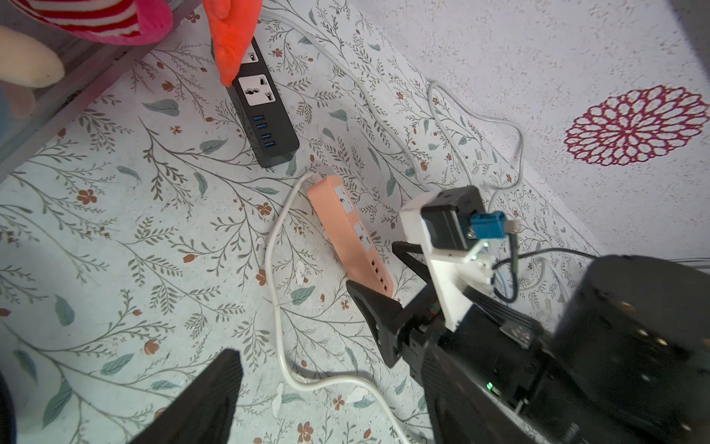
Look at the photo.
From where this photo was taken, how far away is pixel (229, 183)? about 288 mm
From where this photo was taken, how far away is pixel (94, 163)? about 240 mm
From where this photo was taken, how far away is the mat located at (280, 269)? about 291 mm
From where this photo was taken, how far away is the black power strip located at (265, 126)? about 290 mm
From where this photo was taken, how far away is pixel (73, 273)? about 218 mm
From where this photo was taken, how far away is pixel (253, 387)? about 255 mm
